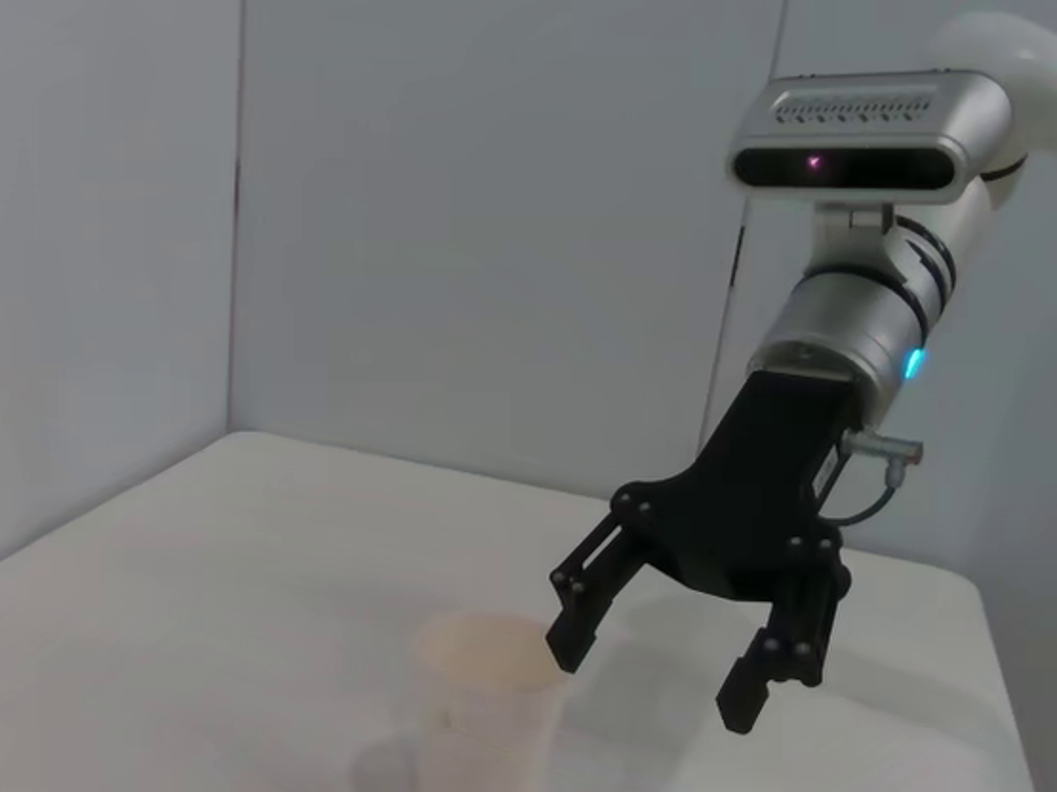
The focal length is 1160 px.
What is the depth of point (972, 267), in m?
0.792
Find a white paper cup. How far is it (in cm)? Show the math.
Position in the image: (499, 650)
Opposite edges: (419, 725), (555, 725)
Size in pixels = 555 − 419 = 136 px
True size ≈ 5.8 cm
Distance = focal length × true size ÷ size in pixels = 1160 × 5.8 ÷ 136 = 49.5 cm
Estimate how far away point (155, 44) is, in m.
0.770
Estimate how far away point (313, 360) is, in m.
0.956
